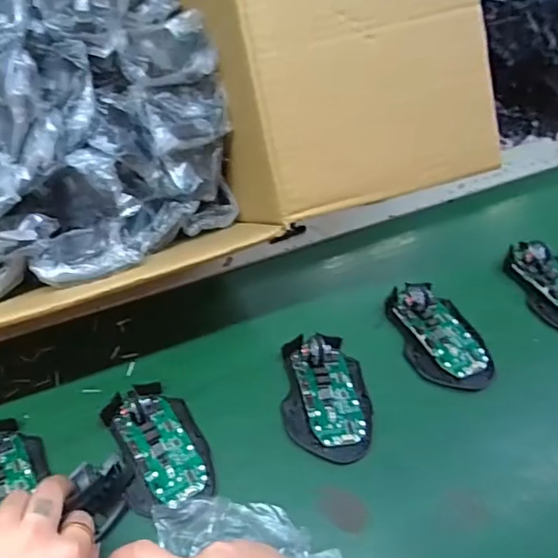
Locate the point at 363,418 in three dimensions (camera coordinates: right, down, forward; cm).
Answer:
(6.7, 11.7, 44.7)

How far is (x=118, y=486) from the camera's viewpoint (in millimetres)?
387

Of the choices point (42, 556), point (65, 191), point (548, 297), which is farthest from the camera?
point (548, 297)

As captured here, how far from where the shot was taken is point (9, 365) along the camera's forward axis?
1.480ft

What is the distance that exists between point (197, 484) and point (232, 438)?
0.05m

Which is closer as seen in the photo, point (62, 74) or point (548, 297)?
point (62, 74)

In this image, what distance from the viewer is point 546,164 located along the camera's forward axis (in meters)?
0.72

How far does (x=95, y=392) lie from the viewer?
0.44 metres

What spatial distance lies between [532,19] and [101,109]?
0.65 m

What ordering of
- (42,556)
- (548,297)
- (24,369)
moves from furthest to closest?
(548,297) → (24,369) → (42,556)

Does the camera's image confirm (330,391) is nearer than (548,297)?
Yes

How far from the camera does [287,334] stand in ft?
1.66

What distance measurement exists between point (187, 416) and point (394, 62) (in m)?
0.32

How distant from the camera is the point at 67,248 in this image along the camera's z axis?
1.234 feet

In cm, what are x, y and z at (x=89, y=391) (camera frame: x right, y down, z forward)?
(-16.8, 9.9, 44.3)

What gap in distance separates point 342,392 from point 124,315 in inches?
8.46

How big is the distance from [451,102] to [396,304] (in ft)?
0.61

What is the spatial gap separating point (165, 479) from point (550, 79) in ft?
2.26

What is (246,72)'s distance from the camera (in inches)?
15.41

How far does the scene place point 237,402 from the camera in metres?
0.46

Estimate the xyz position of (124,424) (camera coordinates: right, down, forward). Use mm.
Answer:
(-128, 121, 417)

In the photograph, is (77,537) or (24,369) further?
(24,369)

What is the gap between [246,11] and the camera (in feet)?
1.24
